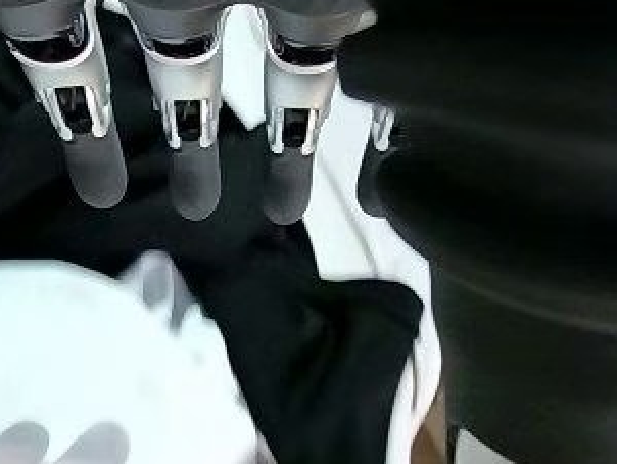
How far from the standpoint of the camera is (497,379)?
0.069m

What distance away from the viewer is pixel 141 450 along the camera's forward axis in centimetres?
19.0

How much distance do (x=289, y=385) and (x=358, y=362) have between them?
1.80 inches

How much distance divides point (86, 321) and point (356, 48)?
16.7 cm

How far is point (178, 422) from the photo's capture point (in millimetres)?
216

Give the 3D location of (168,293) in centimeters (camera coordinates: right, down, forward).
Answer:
(-5.5, 2.4, 24.1)

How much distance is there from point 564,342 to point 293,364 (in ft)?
0.754

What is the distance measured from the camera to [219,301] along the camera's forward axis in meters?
0.268

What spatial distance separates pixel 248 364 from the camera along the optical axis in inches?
10.51

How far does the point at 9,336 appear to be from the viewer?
189mm

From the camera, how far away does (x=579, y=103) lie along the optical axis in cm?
5.4

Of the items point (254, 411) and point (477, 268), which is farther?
point (254, 411)

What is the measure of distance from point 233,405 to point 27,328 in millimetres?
93

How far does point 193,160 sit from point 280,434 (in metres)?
0.153

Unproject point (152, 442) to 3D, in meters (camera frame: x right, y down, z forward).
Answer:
(-0.052, 0.070, 0.197)

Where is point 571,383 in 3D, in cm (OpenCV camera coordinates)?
(2.5, 1.5, 6.3)

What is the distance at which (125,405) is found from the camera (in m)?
0.196

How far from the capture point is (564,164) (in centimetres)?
5.7

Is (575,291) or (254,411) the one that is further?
(254,411)
